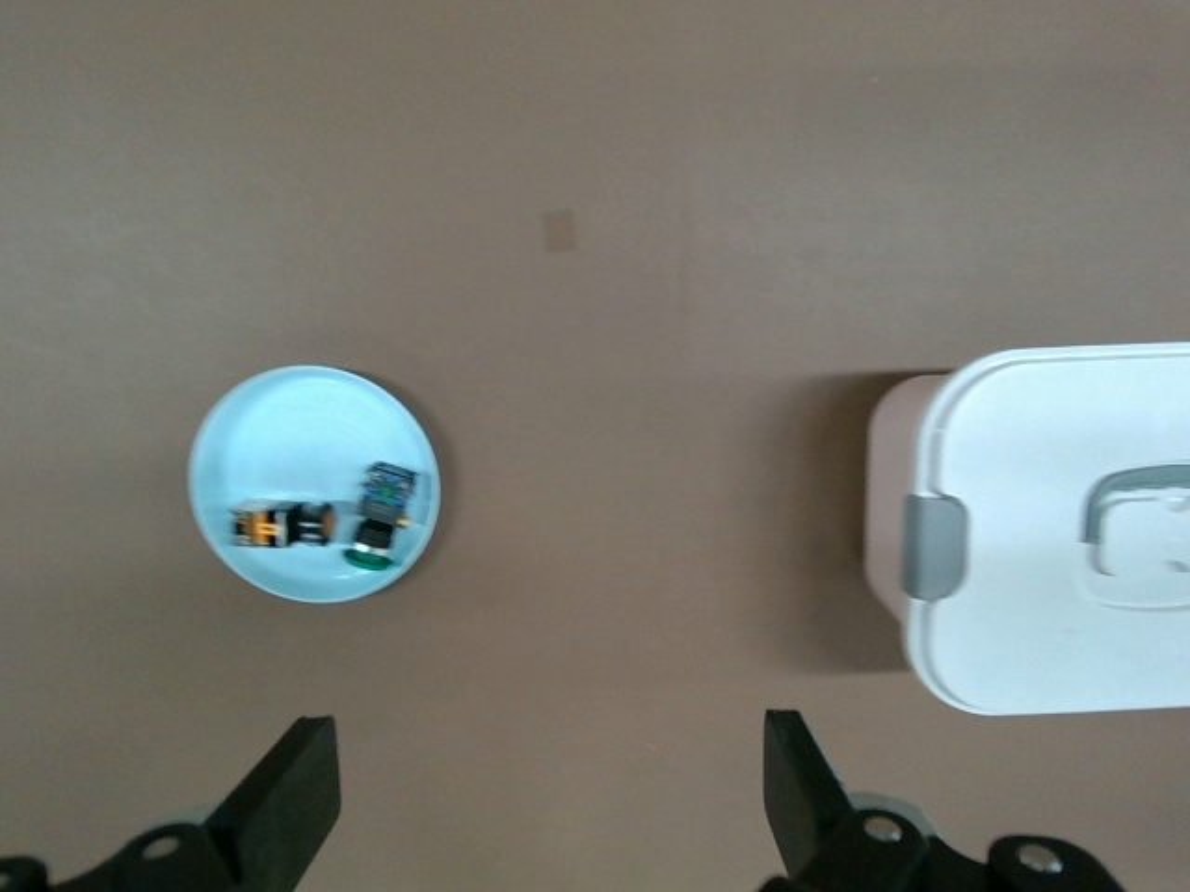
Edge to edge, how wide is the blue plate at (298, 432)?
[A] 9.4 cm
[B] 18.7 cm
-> [B] 18.7 cm
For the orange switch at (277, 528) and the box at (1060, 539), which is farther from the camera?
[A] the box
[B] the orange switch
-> [B] the orange switch
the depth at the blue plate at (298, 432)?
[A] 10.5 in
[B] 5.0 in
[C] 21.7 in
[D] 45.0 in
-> [C] 21.7 in
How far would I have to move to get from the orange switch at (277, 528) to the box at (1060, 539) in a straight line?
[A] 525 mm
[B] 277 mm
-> [A] 525 mm
